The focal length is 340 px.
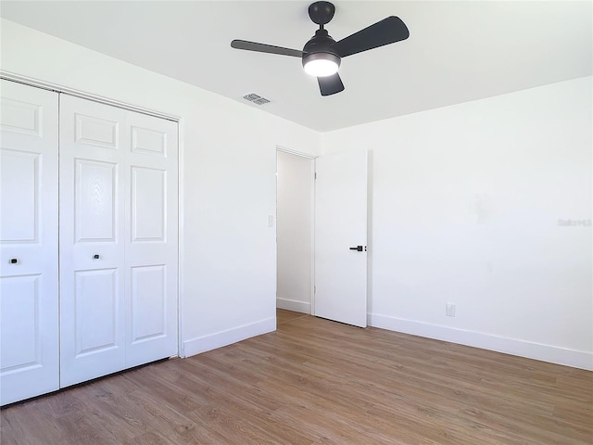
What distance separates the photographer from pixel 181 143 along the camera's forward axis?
304 centimetres

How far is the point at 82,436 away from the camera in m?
1.90

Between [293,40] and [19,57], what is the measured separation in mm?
1784

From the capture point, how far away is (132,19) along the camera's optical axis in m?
2.12

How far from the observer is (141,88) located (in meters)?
2.79

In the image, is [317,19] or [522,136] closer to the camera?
[317,19]

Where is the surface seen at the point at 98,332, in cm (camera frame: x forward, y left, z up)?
(257, 151, -84)

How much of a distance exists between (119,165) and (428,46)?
2490mm

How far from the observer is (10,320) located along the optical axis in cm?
219

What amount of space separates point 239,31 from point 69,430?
2.65 m

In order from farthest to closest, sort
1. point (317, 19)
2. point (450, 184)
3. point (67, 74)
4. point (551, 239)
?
point (450, 184) → point (551, 239) → point (67, 74) → point (317, 19)

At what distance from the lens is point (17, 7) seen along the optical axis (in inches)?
79.7

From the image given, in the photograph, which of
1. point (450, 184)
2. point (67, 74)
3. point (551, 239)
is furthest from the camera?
point (450, 184)

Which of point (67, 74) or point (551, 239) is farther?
point (551, 239)

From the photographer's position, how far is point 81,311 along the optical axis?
2.49 metres

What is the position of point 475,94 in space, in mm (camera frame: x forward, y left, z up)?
(3256, -1726, 1236)

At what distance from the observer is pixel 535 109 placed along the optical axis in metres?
3.11

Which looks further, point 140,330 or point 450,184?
point 450,184

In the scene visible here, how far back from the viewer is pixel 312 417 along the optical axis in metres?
2.10

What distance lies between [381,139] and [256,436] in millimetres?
3367

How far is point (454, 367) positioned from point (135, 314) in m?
2.72

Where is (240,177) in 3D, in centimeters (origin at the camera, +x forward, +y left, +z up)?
(354, 59, 47)

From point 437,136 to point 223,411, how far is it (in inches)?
130
